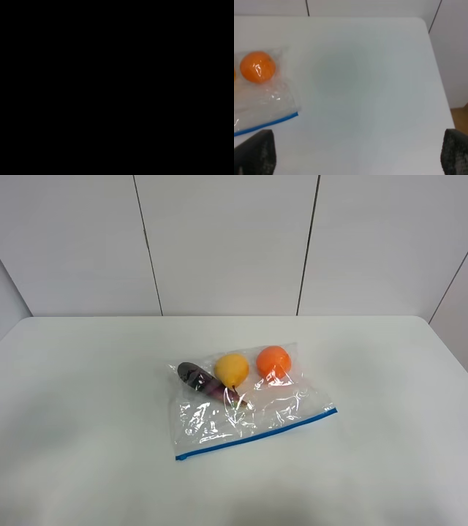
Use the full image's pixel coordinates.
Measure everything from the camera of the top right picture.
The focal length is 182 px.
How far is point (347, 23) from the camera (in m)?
0.665
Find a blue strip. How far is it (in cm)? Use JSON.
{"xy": [267, 124], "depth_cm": 45.2}
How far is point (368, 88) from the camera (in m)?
0.527
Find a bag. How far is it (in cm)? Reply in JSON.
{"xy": [259, 105], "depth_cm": 48.1}
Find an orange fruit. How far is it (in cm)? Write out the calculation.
Location: (258, 66)
Endpoints: (245, 77), (270, 57)
Apparent size = sqrt((270 - 245)**2 + (77 - 57)**2) = 32 px
True size ~ 8.5 cm
Depth = focal length * true size / apparent size = 182 * 8.5 / 32 = 48.3 cm
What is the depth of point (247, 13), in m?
0.645
